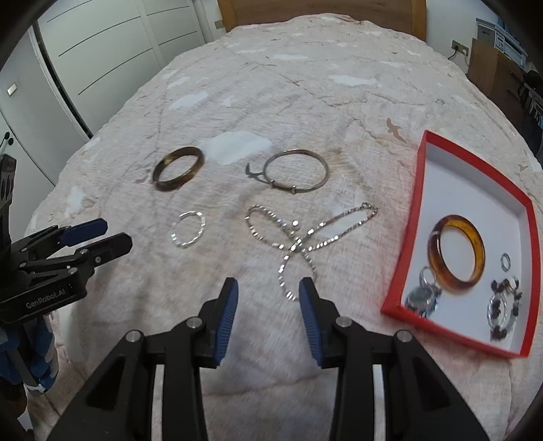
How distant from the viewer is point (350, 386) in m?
0.042

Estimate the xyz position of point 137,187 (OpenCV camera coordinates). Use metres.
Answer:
(-0.184, -0.058, 0.247)

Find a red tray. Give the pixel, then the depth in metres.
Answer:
[411, 237], 0.131 metres

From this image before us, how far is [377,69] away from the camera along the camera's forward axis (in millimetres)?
387

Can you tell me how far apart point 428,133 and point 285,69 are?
401 millimetres

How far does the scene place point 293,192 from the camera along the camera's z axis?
19.8 centimetres

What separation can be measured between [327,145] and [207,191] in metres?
0.147

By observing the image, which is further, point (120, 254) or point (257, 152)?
point (257, 152)

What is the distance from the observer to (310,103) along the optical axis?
29.0cm

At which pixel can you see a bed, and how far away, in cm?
(305, 85), 33.8 cm

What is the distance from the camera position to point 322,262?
0.159 meters

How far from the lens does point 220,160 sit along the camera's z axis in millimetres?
236

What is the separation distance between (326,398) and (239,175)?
0.221 metres

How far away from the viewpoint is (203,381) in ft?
0.421

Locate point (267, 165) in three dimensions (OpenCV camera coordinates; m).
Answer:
(-0.001, -0.069, 0.222)

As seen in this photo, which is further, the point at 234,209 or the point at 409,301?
the point at 234,209

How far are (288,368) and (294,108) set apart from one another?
32.8cm

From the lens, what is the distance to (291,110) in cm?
28.2

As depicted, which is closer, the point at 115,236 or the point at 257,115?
the point at 115,236
